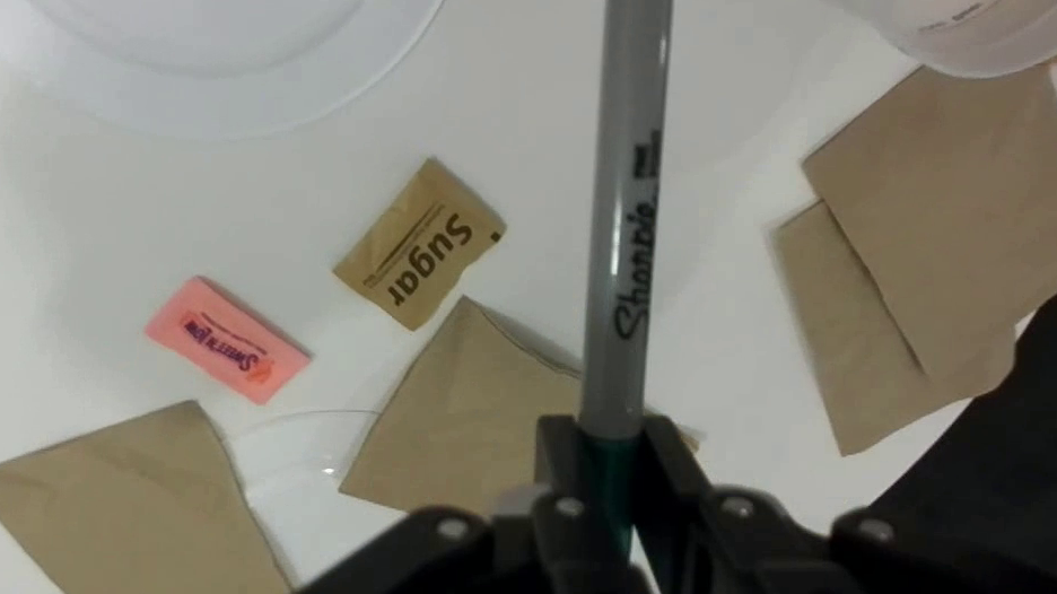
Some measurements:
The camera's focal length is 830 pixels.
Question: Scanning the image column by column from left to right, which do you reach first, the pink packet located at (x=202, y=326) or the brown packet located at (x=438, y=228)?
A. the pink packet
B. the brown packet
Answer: A

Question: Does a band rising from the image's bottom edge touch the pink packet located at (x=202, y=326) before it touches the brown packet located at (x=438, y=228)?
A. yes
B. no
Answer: A

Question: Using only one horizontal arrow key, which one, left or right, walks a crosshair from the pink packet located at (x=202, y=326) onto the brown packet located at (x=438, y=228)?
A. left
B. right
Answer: B

